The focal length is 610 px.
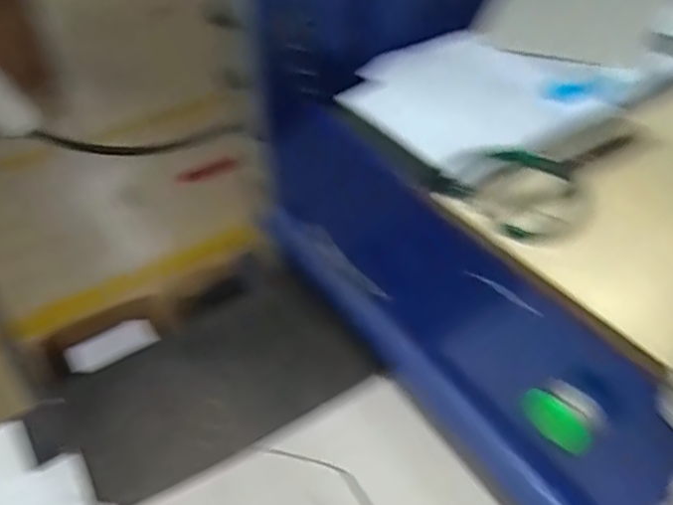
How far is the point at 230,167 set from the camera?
99.22 inches

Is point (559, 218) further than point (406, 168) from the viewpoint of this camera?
No

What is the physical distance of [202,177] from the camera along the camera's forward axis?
2.444 m

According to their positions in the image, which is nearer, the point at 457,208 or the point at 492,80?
the point at 457,208

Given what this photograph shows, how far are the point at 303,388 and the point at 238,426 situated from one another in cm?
8.7

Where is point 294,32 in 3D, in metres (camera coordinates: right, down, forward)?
(-0.052, -0.276, 0.761)

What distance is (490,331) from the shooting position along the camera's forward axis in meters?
0.642

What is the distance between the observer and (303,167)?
2.390ft

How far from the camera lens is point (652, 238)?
46.5cm

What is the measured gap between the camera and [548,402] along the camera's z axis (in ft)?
1.414

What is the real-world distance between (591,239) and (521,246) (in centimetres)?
5.7

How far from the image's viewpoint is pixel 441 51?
2.371 ft

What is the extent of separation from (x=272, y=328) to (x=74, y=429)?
0.858 feet

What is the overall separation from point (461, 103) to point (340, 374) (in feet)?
1.106

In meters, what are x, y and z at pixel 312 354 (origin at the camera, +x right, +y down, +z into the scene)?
(-0.029, 0.122, 0.728)

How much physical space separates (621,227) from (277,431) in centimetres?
42.3

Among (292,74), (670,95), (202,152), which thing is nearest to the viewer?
(670,95)

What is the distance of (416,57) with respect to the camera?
0.727 metres

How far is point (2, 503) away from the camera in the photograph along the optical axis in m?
0.667

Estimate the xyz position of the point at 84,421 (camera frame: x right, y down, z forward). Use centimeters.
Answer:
(-30.0, 20.2, 72.4)

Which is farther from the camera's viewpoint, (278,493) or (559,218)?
(278,493)

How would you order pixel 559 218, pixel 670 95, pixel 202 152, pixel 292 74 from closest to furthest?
pixel 559 218 → pixel 670 95 → pixel 292 74 → pixel 202 152

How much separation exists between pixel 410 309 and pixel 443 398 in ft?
0.350
